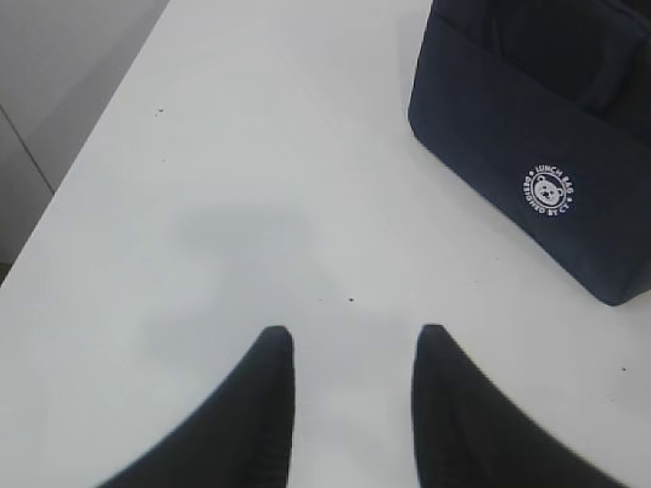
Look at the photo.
Report the depth difference of point [515, 48] with respect to point [499, 409]. Use cm. Use a full sentence.

The offset in depth of point [515, 48] relative to point [499, 409] is 25.2 centimeters.

In this photo, does point [218, 329] lie less than 90 centimeters from the point the shot was taken from? (yes/no)

yes

Is the distance from the camera to point [21, 455] smaller than the distance from the camera to point [318, 278]? (yes/no)

yes

Does the gap between the lens and point [609, 41] exceed 20 centimeters? (yes/no)

yes

How far away does point [198, 0] sit from the point where this was shot (cm)? Use a full sentence.

The distance between the camera and point [198, 0] comes out to 58.9 centimeters.

